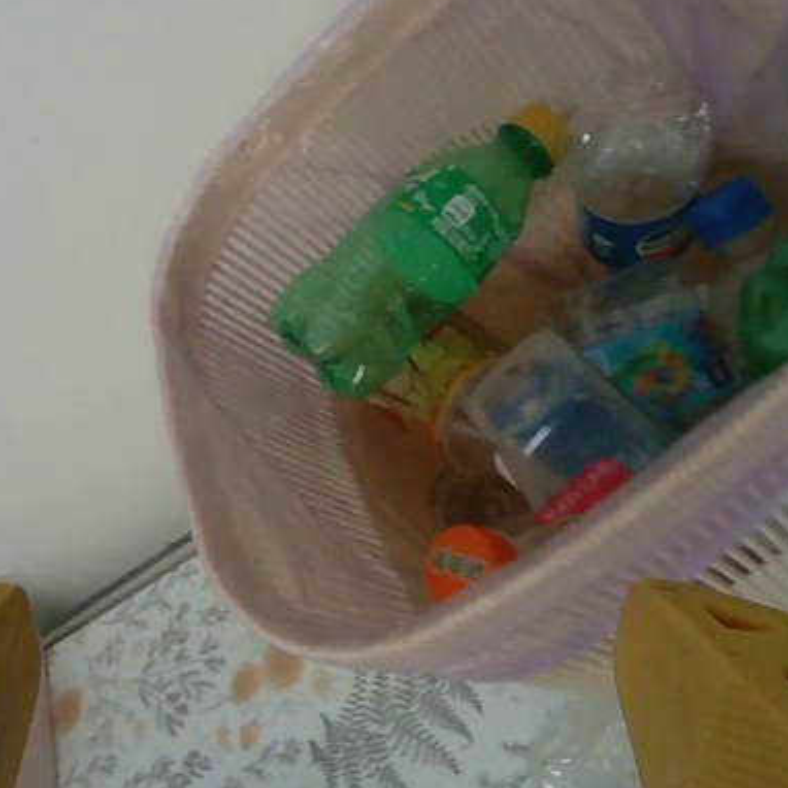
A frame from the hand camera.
**Question:** The beige-pink bin near (258, 425) is the goal: which vertical direction on screen gets the green bottle near (392, 279) there?
A. up
B. down
**Answer:** B.

**Question:** To get to the green bottle near (392, 279) in this view, which way must the beige-pink bin near (258, 425) slide, left or right?
A. right
B. left
**Answer:** A.

